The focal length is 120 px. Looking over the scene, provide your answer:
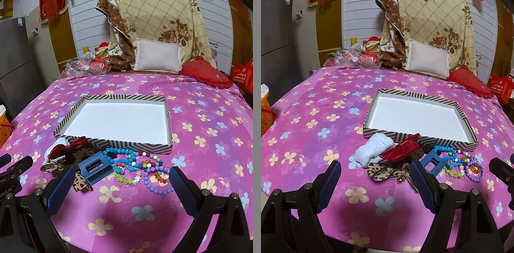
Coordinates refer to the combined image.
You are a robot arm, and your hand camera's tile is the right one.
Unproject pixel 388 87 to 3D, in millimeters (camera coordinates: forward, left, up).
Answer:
(549, -5, 185)

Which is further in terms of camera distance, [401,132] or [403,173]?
[401,132]

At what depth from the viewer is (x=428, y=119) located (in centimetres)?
38.3

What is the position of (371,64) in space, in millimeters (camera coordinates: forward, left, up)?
(849, 113, 485)

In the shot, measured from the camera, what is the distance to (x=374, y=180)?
8.77 inches

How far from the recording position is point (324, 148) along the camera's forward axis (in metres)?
0.265

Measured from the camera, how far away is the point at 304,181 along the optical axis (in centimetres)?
19.3

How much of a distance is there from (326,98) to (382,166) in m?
0.378

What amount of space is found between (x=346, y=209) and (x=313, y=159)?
146 mm

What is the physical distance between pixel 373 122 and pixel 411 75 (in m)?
0.524

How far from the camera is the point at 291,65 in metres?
0.872

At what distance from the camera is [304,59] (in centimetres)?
114.3

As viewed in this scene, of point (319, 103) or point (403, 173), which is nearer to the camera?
point (403, 173)

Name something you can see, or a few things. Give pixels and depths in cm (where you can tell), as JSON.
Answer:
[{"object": "red bow", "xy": [400, 151], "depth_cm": 19.6}, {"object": "brown scrunchie", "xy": [416, 154]}]

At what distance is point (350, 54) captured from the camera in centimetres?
87.6

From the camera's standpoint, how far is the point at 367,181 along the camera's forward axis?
22.0cm

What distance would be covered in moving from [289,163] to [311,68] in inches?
61.38

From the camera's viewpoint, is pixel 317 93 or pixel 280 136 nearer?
pixel 280 136
